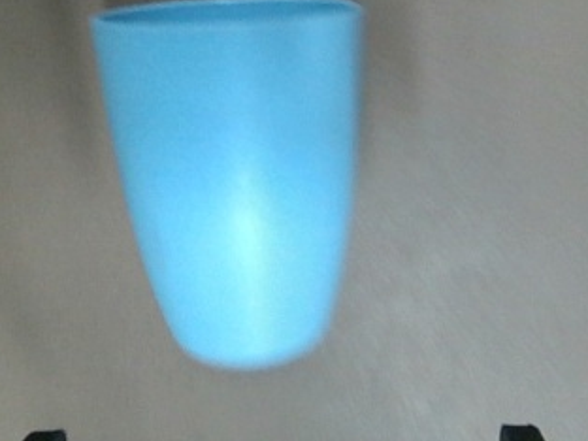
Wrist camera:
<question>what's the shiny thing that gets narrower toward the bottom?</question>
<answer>it's a light blue cup.</answer>
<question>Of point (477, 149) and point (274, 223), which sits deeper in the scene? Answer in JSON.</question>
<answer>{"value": "point (477, 149)"}</answer>
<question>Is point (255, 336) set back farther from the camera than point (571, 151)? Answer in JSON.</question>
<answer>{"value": false}</answer>
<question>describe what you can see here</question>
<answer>a slightly blurry light blue cup is in front of a plain greyish-brown surface, with two small black tips at the bottom edge of the picture.</answer>
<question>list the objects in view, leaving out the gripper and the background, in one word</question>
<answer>cup</answer>
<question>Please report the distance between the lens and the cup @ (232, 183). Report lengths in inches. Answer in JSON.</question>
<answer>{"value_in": 7.4}</answer>
